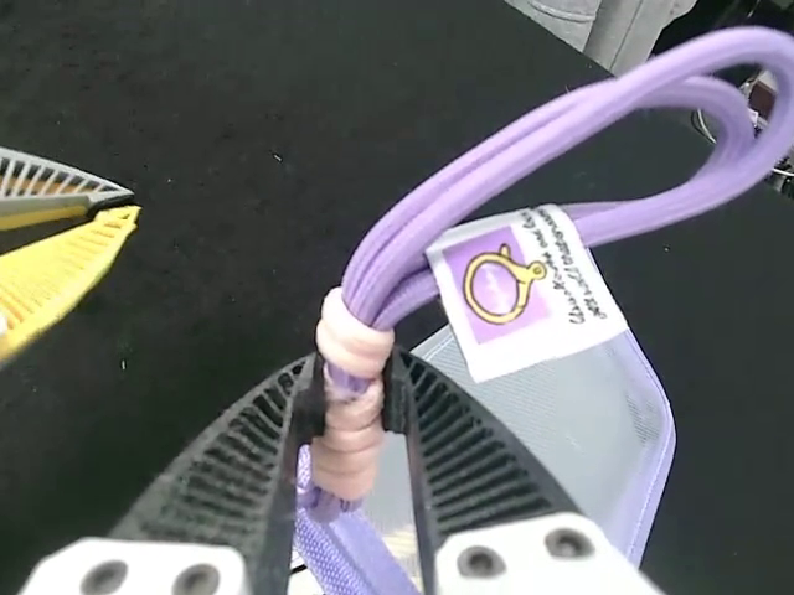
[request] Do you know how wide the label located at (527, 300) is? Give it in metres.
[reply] 0.030 metres
